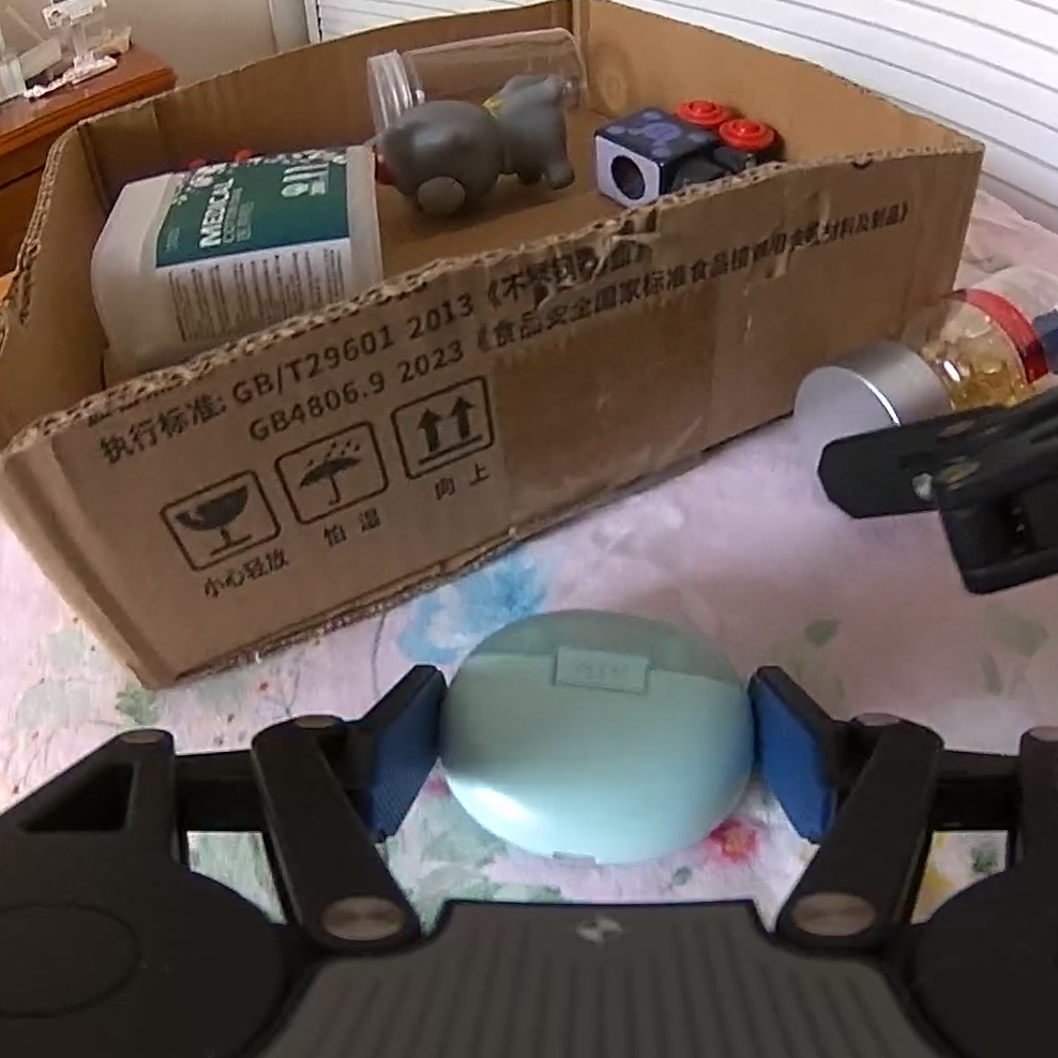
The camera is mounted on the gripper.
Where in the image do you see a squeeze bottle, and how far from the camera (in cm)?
I can't see the squeeze bottle here.
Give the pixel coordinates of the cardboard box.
(608, 354)
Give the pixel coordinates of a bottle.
(940, 376)
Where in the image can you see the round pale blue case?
(598, 740)
